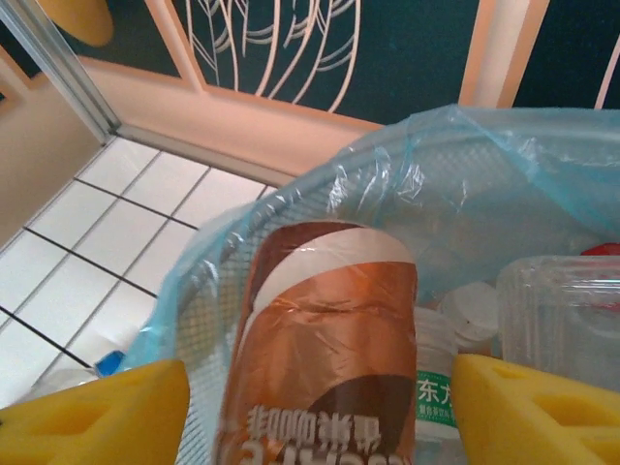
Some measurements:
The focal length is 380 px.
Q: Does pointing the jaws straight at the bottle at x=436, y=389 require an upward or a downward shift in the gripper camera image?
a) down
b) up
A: a) down
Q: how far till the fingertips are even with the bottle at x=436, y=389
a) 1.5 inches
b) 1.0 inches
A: a) 1.5 inches
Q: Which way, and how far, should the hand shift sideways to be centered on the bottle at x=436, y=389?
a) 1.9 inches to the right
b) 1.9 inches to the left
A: a) 1.9 inches to the right
